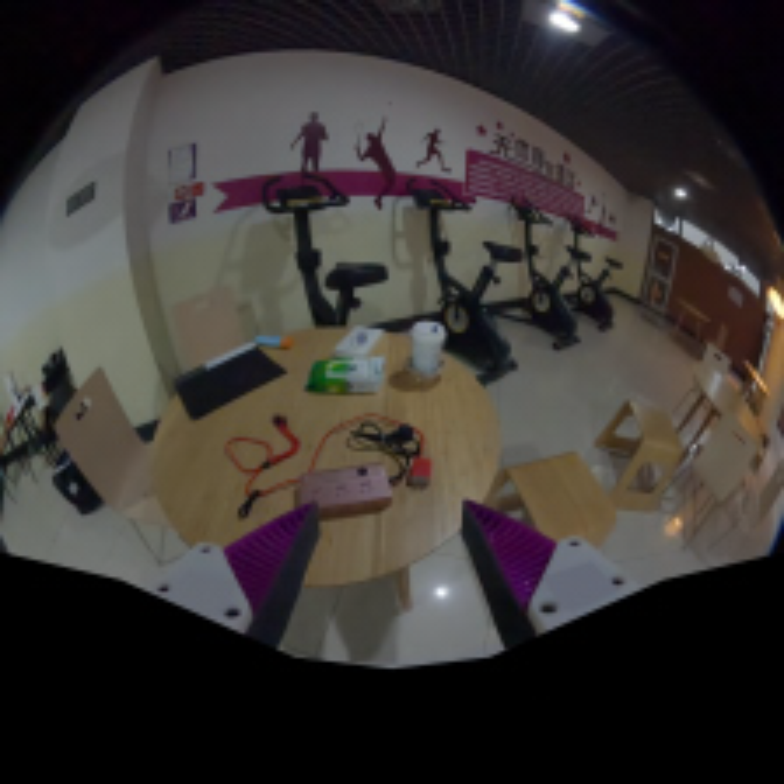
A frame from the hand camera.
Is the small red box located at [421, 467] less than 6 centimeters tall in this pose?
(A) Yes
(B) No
(A) Yes
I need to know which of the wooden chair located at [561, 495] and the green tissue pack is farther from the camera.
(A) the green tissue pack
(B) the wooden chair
(B) the wooden chair
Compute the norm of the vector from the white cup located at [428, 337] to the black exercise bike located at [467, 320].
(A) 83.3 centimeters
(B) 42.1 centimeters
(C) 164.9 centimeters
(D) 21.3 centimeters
(C) 164.9 centimeters
